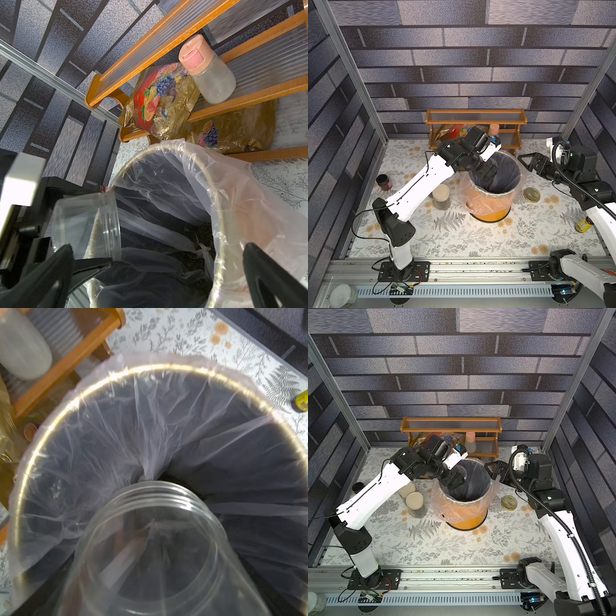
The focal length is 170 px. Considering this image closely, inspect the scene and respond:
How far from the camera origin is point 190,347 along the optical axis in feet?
1.531

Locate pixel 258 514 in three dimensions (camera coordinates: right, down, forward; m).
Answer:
(0.108, 0.051, 0.181)

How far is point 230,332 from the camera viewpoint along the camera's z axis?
0.485 metres

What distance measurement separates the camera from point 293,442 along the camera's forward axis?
0.139 meters

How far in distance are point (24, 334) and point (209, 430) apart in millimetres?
235

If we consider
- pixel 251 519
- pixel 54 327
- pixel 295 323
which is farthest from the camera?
pixel 295 323

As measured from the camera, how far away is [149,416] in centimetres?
16.9

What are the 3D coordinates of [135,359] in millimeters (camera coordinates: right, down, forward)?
(-15, -74, 134)

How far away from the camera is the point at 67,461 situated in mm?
144

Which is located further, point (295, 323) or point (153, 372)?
point (295, 323)

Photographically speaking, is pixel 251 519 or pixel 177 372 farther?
pixel 251 519

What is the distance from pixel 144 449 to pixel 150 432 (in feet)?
0.093

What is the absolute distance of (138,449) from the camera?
207mm

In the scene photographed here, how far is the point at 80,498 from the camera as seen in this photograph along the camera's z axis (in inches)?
6.58

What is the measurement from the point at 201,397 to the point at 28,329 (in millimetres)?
218

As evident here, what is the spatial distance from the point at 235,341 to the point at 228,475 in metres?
0.443

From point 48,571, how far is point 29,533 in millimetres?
28

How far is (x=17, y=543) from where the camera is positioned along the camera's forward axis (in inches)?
4.49

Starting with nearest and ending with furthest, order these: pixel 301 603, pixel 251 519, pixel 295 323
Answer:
pixel 301 603 < pixel 251 519 < pixel 295 323

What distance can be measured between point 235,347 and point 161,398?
1.497 feet

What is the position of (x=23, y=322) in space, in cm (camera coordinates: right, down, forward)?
(-14.8, -14.8, 19.5)

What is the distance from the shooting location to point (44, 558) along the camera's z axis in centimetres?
12.2

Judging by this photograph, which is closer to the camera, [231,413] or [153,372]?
[153,372]
